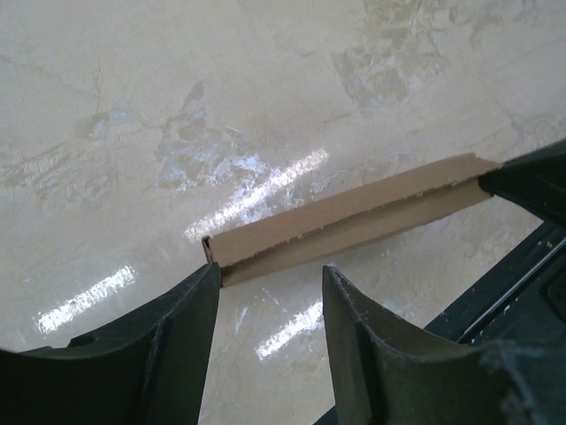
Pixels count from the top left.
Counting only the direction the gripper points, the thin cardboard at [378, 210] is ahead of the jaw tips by 2.7 in.
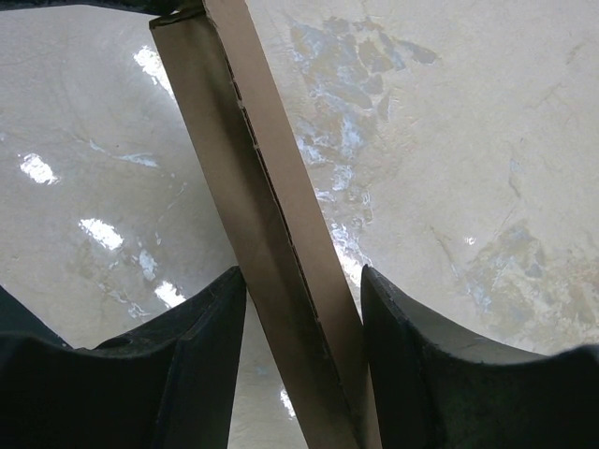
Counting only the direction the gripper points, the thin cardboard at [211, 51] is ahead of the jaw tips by 1.9 in.
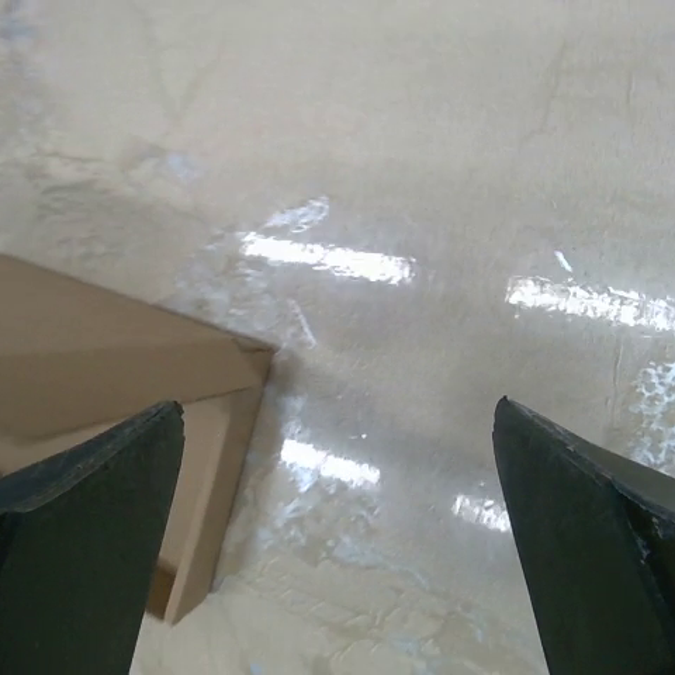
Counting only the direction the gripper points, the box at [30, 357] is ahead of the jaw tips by 0.4 in.
